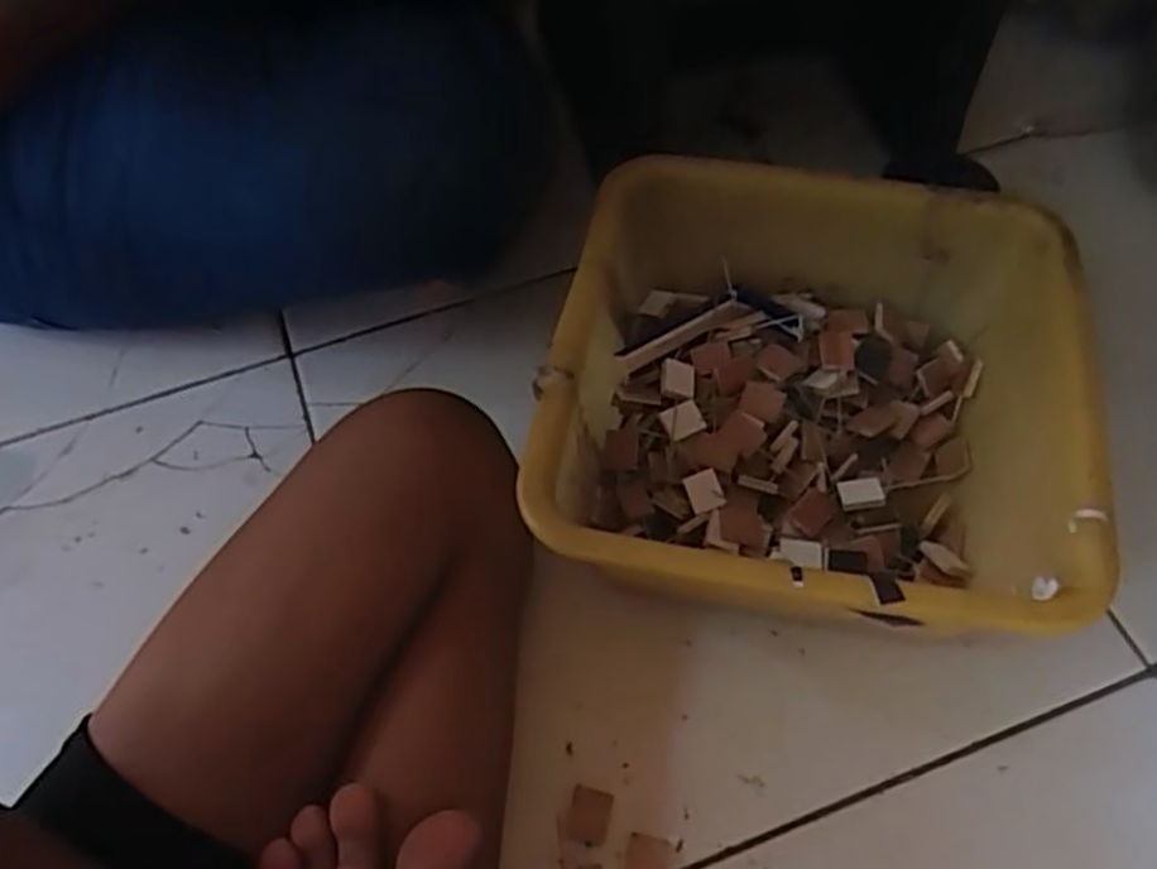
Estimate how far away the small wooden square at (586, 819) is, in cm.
45.0
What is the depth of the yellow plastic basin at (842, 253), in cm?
50.8
